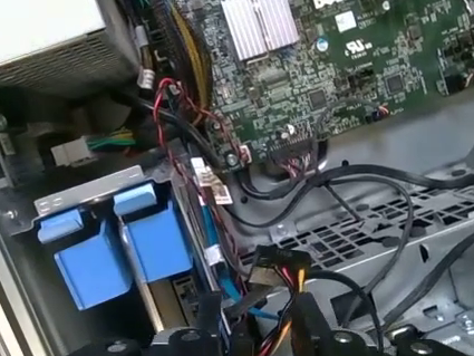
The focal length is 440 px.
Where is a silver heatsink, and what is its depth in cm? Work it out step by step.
Location: (259, 16)
Opposite edges: (230, 30), (290, 12)
Size in the image = sqrt((290 - 230)**2 + (30 - 12)**2) = 63 px
True size ~ 4.3 cm
Depth = focal length * true size / size in the image = 440 * 4.3 / 63 = 30.0 cm
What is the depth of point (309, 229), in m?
0.33
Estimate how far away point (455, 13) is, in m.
0.32
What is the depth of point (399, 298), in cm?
25.4
